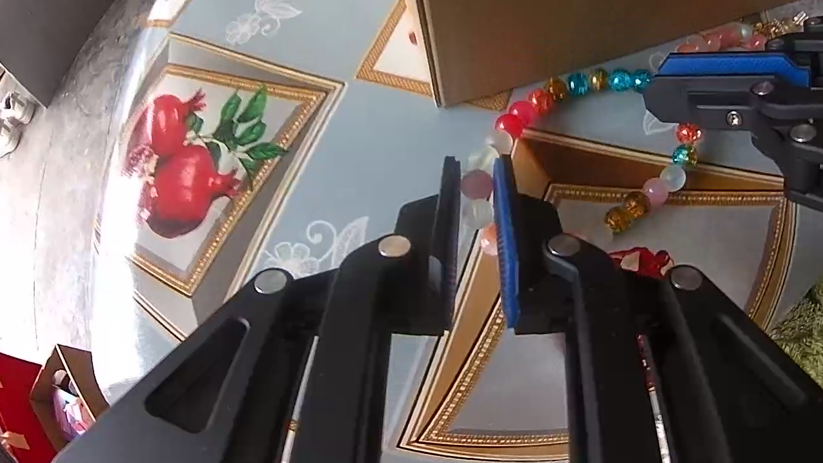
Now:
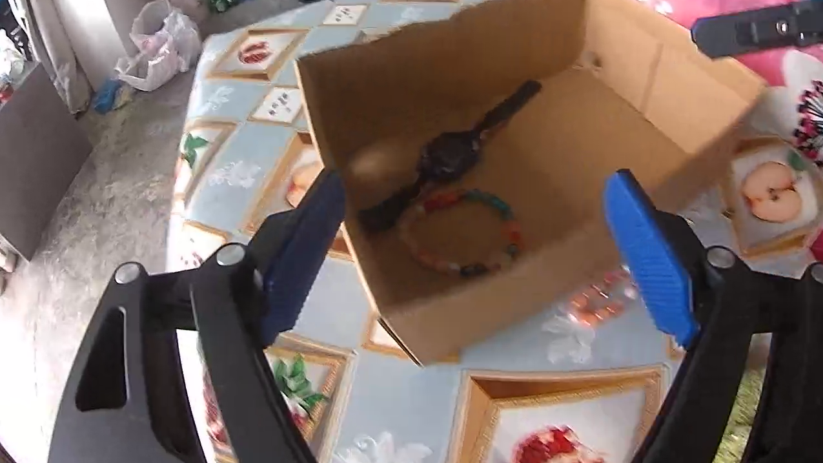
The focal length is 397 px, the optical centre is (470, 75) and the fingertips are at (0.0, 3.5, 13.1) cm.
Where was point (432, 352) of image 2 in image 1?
[467, 86]
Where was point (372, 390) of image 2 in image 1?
[354, 138]
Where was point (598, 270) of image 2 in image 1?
[712, 18]
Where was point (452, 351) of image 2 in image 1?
[496, 93]
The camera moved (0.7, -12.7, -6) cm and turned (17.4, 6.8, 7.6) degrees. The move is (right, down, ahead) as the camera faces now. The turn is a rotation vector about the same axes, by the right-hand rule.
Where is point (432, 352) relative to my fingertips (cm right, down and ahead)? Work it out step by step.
Match in image 1: (467, 86)
Lens distortion: too large to triangulate
Depth by eye ≈ 19.8 cm
Right of the camera ≈ -2.3 cm
Down from the camera ≈ 16.9 cm
From the fingertips = (right, down, depth) - fingertips = (-2.3, 16.9, 19.8) - (0.0, 3.5, 13.1) = (-2.3, 13.4, 6.7) cm
Between the fingers? no
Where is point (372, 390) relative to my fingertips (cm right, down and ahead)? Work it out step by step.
Match in image 1: (354, 138)
Lens distortion: too large to triangulate
Depth by eye ≈ 19.3 cm
Right of the camera ≈ -6.5 cm
Down from the camera ≈ 20.7 cm
From the fingertips = (right, down, depth) - fingertips = (-6.5, 20.7, 19.3) - (0.0, 3.5, 13.1) = (-6.5, 17.2, 6.2) cm
Between the fingers? no
